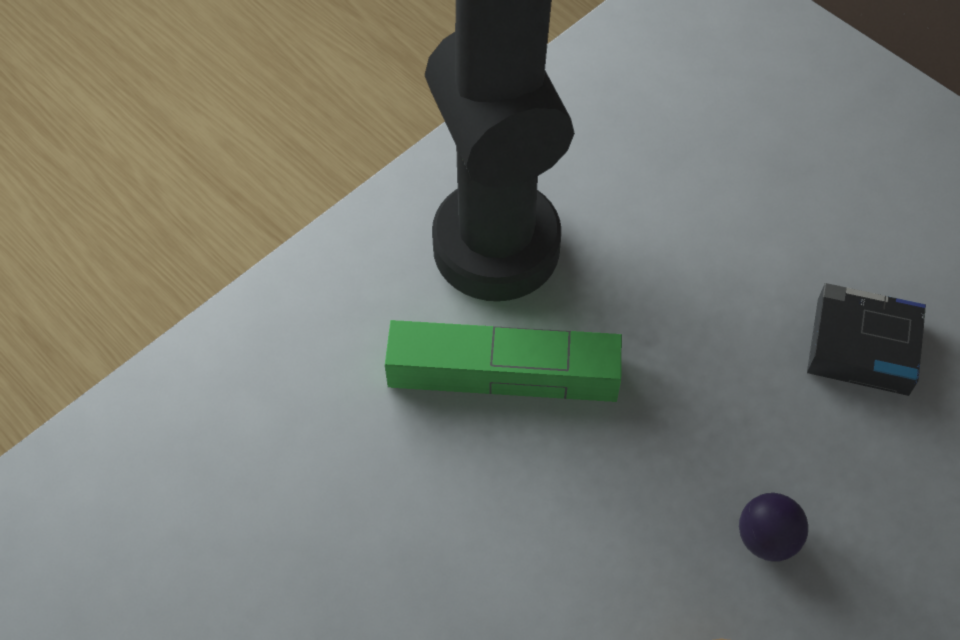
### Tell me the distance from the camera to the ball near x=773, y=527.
35.5 inches

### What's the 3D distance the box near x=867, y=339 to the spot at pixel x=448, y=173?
15.3 inches

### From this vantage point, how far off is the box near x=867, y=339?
39.6 inches

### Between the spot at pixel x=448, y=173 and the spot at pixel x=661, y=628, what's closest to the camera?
the spot at pixel x=661, y=628

